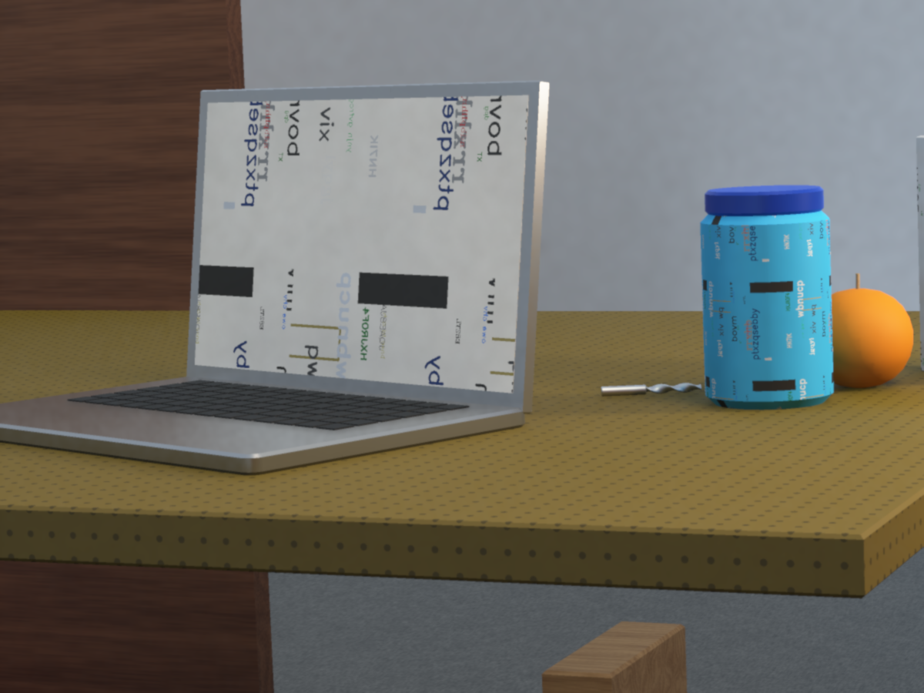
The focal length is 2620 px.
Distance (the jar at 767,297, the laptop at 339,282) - 0.3 m
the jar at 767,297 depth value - 1.6 m
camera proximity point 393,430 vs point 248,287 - Point 393,430
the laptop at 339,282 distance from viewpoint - 1.7 m
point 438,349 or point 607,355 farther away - Point 607,355
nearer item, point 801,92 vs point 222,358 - Point 222,358
